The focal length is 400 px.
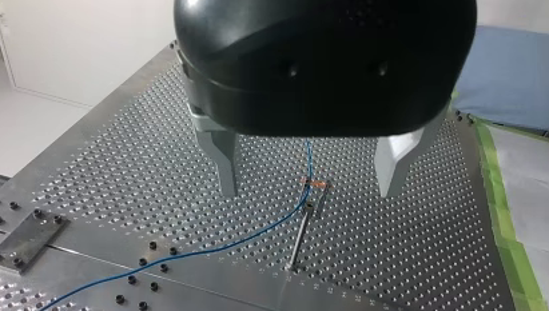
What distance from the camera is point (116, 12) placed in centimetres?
162.1

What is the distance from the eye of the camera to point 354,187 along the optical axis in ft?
2.457

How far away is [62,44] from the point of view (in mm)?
1768

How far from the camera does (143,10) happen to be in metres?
1.593

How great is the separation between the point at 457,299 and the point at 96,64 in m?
1.703

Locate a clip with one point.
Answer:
(315,184)

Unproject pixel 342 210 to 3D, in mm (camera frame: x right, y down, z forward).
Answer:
(118, 95, 695)

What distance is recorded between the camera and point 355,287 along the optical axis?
0.573 meters

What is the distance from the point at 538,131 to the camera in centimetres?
104.8

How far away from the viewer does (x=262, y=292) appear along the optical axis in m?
0.541

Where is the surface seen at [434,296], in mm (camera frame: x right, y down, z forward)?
(232, 205, 581)

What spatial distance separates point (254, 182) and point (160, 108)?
0.926 ft

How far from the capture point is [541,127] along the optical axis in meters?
1.041

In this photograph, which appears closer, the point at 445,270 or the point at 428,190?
the point at 445,270

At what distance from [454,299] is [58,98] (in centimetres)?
194.5

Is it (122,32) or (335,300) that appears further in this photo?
(122,32)

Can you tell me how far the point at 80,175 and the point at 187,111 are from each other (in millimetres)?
270

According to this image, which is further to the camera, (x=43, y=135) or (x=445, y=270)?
(x=43, y=135)
